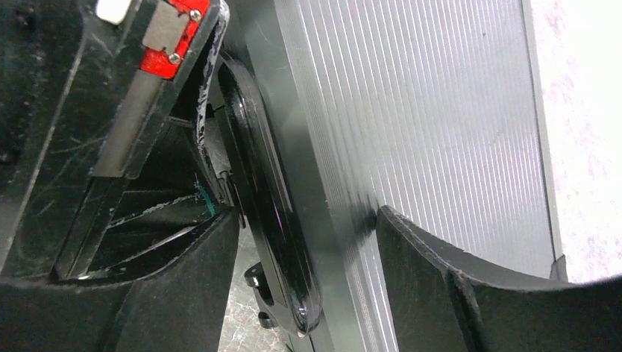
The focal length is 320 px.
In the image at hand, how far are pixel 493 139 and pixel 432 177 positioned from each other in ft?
0.192

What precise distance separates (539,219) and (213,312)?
0.747ft

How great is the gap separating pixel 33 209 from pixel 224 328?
0.179m

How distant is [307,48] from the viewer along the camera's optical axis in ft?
0.424

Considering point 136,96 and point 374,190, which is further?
point 374,190

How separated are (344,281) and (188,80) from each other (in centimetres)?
10.4

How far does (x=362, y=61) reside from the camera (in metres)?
0.145

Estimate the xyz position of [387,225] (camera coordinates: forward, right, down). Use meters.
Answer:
(0.128, 0.030, 0.020)

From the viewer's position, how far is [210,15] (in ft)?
0.225

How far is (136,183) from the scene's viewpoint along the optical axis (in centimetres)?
11.5

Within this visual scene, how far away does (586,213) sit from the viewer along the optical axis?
48.8 cm

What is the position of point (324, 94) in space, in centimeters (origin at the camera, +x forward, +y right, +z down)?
(13.4, 0.6, -3.4)

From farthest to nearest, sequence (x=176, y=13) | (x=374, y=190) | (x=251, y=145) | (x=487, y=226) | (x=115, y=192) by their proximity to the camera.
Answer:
(x=487, y=226), (x=374, y=190), (x=251, y=145), (x=115, y=192), (x=176, y=13)

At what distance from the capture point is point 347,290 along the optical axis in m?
0.145

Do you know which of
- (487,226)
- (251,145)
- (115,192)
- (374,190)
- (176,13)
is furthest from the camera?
(487,226)

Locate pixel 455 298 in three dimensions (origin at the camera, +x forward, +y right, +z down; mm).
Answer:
(69, 31, 27)

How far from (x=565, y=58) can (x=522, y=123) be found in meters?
0.330

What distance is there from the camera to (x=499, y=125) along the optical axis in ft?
0.652

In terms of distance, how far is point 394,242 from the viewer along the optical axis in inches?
4.59

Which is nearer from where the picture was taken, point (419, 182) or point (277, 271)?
point (277, 271)

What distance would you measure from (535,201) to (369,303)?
153 mm

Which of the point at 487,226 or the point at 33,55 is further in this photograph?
the point at 487,226

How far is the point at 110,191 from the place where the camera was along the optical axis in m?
0.086
